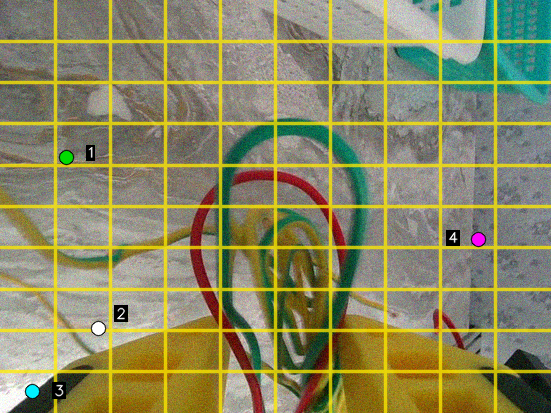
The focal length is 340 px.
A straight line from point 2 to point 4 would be 65.7 centimeters long.
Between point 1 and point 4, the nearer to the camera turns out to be point 1.
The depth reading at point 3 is 15.7 centimeters.
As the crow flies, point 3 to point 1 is 11.1 centimeters.
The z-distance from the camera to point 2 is 17.5 centimeters.
